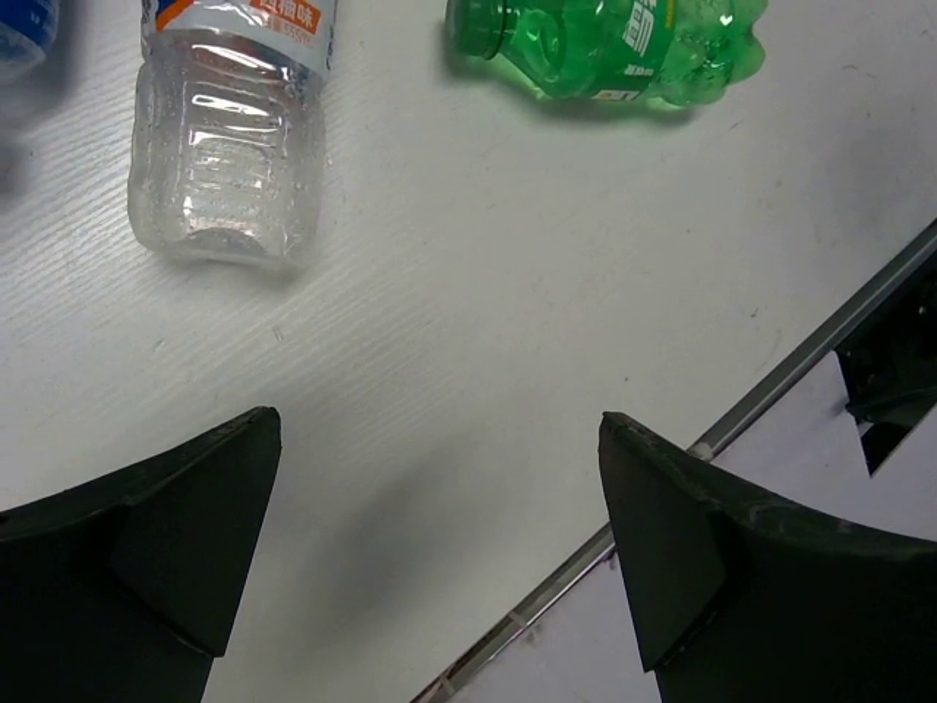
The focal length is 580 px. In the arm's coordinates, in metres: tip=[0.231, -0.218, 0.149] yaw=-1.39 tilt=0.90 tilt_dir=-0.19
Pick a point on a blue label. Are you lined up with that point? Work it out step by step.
Blue label: at (40, 22)
Going straight down, the gripper lands at: (331, 376)
Offset right in the image ≈ -0.101 m
Offset up in the image ≈ 0.124 m
Image right, in the arm's axes = (cos(yaw), sin(yaw)) = (cos(-1.39), sin(-1.39)) = (0.180, -0.984)
Image up, in the arm's axes = (-sin(yaw), cos(yaw)) = (0.984, 0.180)
Move = offset right × image right + offset up × image up = -0.101 × (0.180, -0.984) + 0.124 × (0.984, 0.180) = (0.104, 0.122) m
Target = tip + move = (0.231, -0.218) + (0.104, 0.122) = (0.335, -0.096) m
Distance to move = √(0.104² + 0.122²) = 0.160 m
Lined up (within 0.02 m)? 0.160 ≥ 0.02, so no
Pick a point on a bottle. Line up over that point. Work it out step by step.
Bottle: at (671, 51)
Going straight down, the gripper lands at: (331, 376)
Offset right in the image ≈ 0.152 m
Offset up in the image ≈ 0.154 m
Image right, in the arm's axes = (cos(yaw), sin(yaw)) = (cos(-1.39), sin(-1.39)) = (0.180, -0.984)
Image up, in the arm's axes = (-sin(yaw), cos(yaw)) = (0.984, 0.180)
Move = offset right × image right + offset up × image up = 0.152 × (0.180, -0.984) + 0.154 × (0.984, 0.180) = (0.179, -0.122) m
Target = tip + move = (0.231, -0.218) + (0.179, -0.122) = (0.410, -0.340) m
Distance to move = √(0.179² + (-0.122)²) = 0.217 m
Already lined up (within 0.02 m)? 0.217 ≥ 0.02, so no
